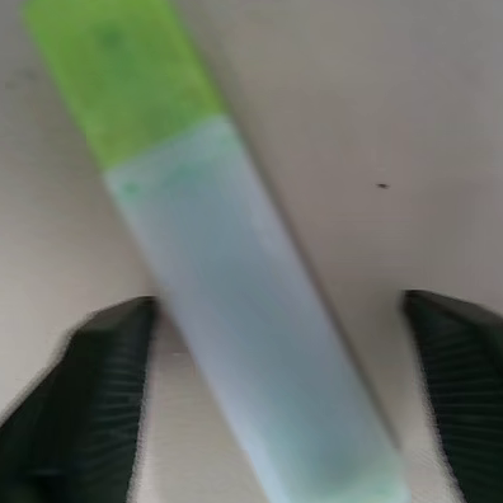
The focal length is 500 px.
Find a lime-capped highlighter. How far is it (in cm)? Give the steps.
Pixel: (186, 186)
Edge pixels: (158, 280), (279, 219)
Size in the image = sqrt((279 - 158)^2 + (280 - 219)^2) = 136 px
True size: about 2.4 cm
Distance = focal length * true size / size in the image = 500 * 2.4 / 136 = 8.8 cm
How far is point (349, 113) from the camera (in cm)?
9.2
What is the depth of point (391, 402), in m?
0.096
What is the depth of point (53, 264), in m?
0.094
